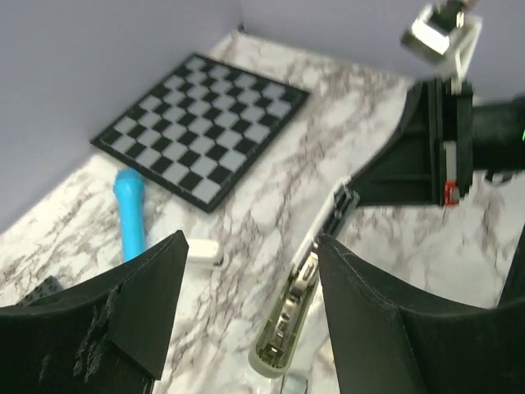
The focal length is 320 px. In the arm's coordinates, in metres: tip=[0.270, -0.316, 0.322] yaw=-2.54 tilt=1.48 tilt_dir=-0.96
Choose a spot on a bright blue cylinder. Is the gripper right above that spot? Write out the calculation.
Bright blue cylinder: pixel (128, 188)
Spot straight below the gripper: (277, 311)
Gap right in the image ≈ -0.251 m
Gap up in the image ≈ 0.244 m
Image right, in the arm's axes = (cos(yaw), sin(yaw)) = (cos(-2.54), sin(-2.54)) = (-0.824, -0.566)
Image up, in the arm's axes = (-sin(yaw), cos(yaw)) = (0.566, -0.824)
Move = gap right × image right + gap up × image up = -0.251 × (-0.824, -0.566) + 0.244 × (0.566, -0.824) = (0.345, -0.059) m
Target = tip + move = (0.270, -0.316) + (0.345, -0.059) = (0.615, -0.375) m
Length of the move = √(0.345² + (-0.059)²) = 0.350 m
Lined up (within 0.02 m)? 0.350 ≥ 0.02, so no
